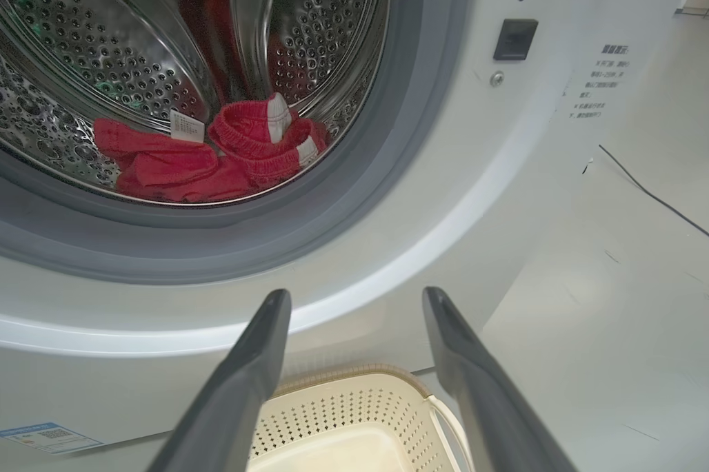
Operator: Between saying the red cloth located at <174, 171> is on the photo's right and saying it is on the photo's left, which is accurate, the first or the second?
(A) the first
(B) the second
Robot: B
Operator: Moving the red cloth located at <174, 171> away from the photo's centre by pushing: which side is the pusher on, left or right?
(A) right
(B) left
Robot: A
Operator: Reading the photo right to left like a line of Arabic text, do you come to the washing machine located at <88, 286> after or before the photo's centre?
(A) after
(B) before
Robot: A
